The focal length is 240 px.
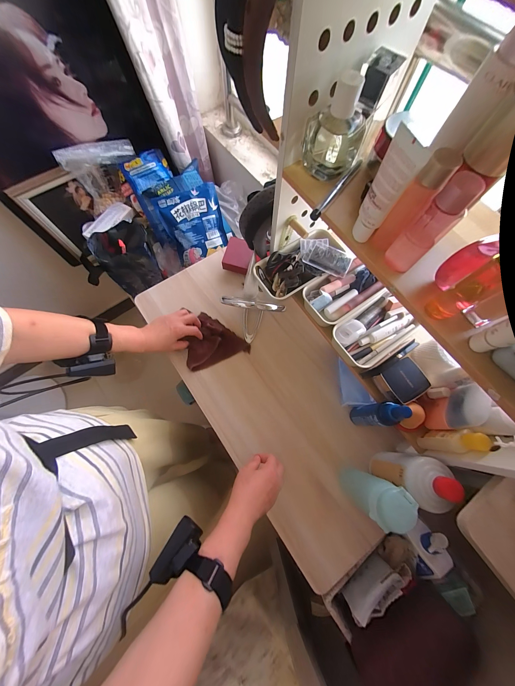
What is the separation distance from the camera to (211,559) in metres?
0.302

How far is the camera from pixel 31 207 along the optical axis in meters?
0.712

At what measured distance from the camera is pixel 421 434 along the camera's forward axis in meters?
0.452

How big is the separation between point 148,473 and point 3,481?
1.063ft

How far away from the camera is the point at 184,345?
56.5 cm

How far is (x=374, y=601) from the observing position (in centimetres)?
44.4

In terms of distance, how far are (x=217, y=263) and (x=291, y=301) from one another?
230mm

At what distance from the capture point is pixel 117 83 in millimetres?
1007

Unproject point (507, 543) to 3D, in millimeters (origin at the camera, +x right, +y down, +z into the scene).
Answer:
(313, 251, 302)

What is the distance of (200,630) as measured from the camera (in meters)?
0.253

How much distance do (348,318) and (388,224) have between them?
222 millimetres

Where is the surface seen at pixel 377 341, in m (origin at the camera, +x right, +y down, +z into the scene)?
(0.240, -0.003, 0.483)

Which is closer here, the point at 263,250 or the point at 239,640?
the point at 263,250

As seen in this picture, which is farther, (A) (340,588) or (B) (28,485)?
(A) (340,588)

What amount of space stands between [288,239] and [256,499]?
48.3cm

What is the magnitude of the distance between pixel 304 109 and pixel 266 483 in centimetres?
52.9

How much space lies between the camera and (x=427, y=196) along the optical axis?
235mm

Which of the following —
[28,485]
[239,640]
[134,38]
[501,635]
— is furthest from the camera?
[239,640]

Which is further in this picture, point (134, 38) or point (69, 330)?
point (134, 38)

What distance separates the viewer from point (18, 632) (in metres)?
0.171

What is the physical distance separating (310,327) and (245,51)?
1.480 ft

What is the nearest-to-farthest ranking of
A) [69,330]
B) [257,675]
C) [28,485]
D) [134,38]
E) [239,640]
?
1. [28,485]
2. [69,330]
3. [134,38]
4. [257,675]
5. [239,640]

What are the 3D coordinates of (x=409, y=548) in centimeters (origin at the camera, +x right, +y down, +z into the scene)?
(29.7, 40.3, 47.2)
